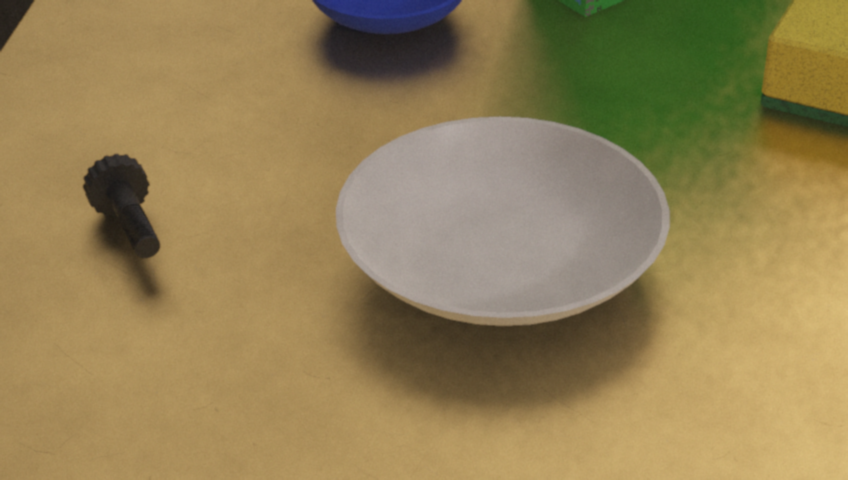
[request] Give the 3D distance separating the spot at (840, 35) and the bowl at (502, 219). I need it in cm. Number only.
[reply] 19.5
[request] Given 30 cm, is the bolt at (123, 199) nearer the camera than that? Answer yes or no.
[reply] no
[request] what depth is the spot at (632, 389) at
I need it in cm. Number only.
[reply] 66.8
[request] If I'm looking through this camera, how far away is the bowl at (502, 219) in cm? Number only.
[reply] 75.2
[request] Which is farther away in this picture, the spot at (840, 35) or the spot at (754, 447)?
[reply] spot at (840, 35)
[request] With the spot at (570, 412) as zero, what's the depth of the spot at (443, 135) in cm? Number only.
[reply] 10.8
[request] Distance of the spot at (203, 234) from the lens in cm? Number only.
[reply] 75.3
